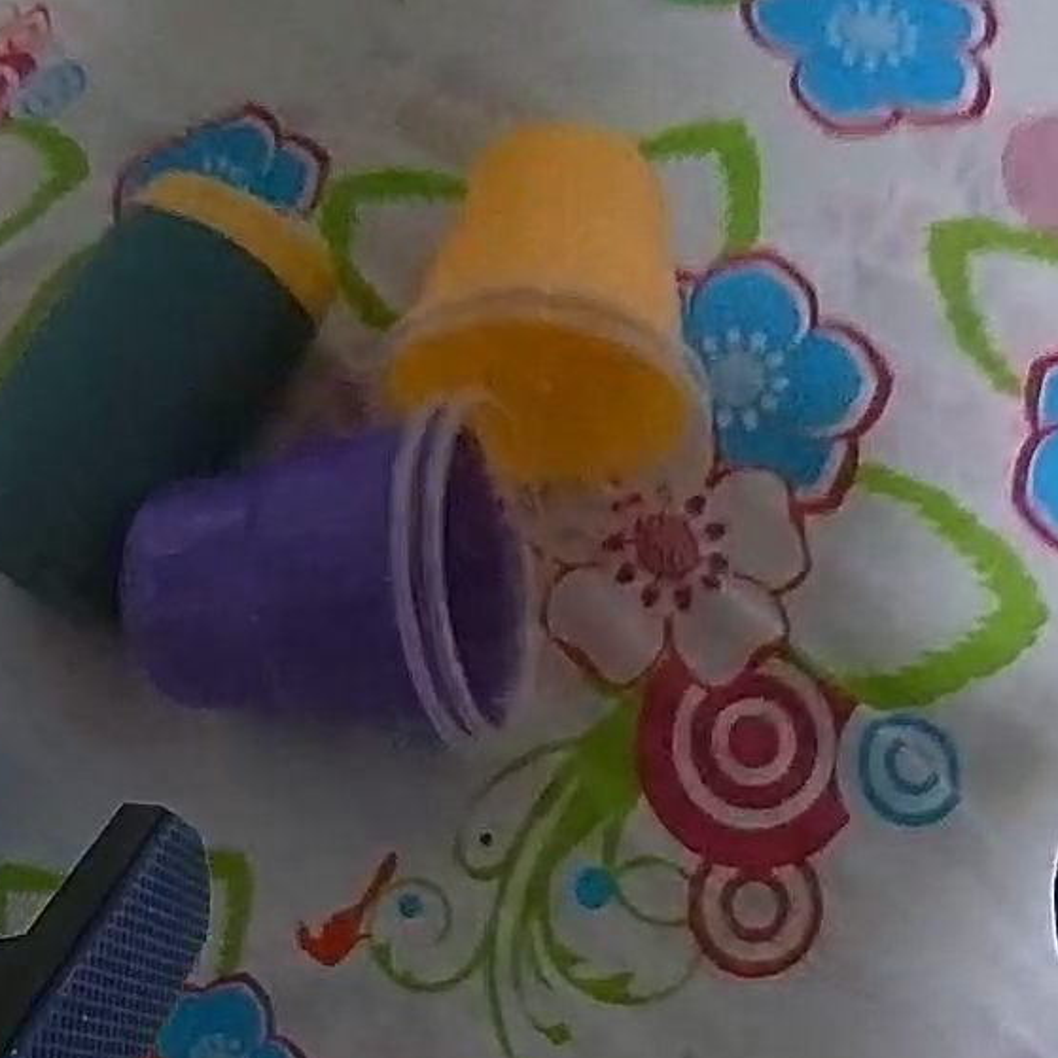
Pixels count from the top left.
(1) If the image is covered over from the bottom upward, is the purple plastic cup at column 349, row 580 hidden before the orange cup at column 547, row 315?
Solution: Yes
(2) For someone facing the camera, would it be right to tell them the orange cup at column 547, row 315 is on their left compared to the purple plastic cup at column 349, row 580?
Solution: Yes
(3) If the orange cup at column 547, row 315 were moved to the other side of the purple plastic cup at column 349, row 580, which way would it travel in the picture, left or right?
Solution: Left
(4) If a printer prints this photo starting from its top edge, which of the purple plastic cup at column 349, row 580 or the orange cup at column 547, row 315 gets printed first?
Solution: The orange cup
